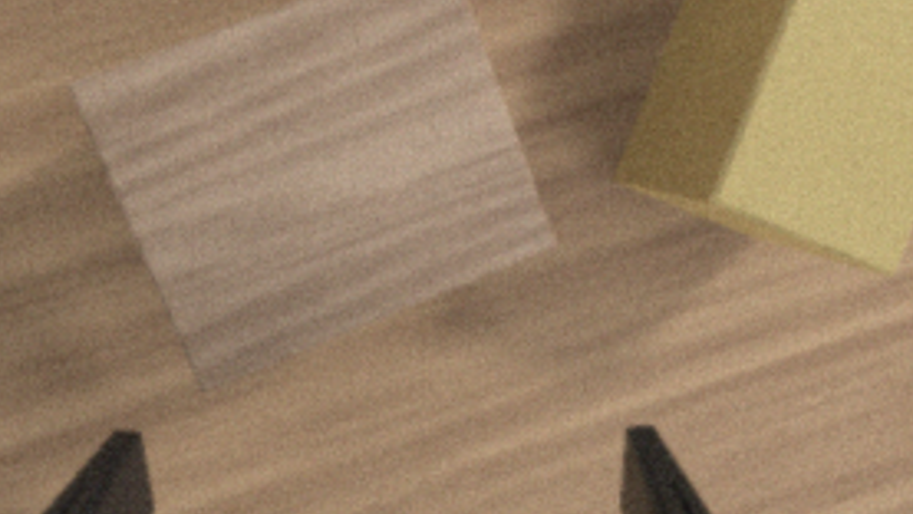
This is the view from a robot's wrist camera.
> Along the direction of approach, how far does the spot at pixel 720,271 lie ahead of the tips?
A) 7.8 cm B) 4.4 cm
B
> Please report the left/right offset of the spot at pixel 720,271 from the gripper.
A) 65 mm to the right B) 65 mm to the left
A
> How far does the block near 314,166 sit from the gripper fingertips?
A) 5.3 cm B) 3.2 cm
A
